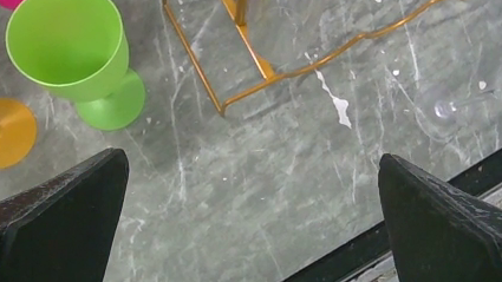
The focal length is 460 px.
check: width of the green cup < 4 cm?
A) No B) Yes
A
